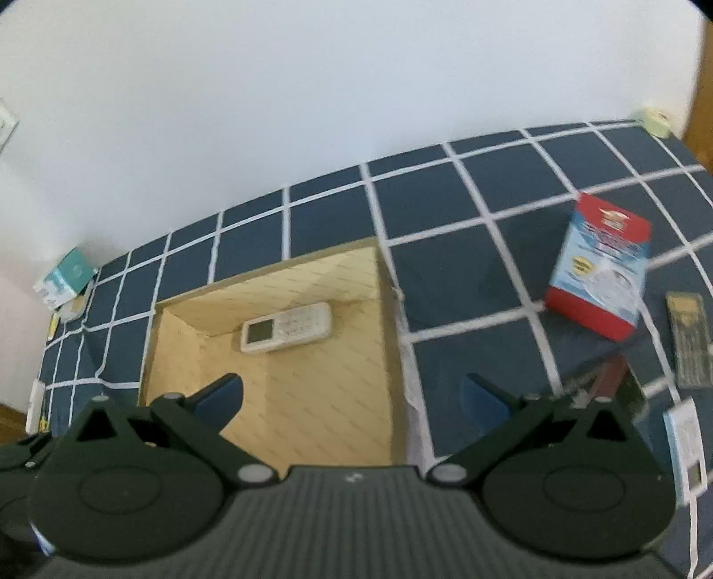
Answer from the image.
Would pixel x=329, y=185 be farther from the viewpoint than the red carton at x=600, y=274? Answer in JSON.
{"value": true}

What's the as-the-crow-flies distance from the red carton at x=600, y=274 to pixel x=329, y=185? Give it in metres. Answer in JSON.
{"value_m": 0.446}

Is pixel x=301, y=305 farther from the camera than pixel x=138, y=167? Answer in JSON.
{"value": false}

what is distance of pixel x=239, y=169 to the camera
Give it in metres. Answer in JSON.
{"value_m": 0.543}

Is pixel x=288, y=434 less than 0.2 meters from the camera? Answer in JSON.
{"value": false}

